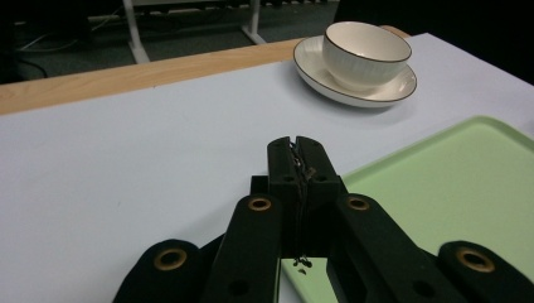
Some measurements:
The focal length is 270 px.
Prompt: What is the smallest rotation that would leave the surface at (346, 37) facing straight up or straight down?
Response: around 53°

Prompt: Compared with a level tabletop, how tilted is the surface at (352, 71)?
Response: around 72°

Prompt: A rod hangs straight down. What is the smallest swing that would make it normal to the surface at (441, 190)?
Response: around 1°

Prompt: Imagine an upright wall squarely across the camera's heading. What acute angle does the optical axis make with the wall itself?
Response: around 44°

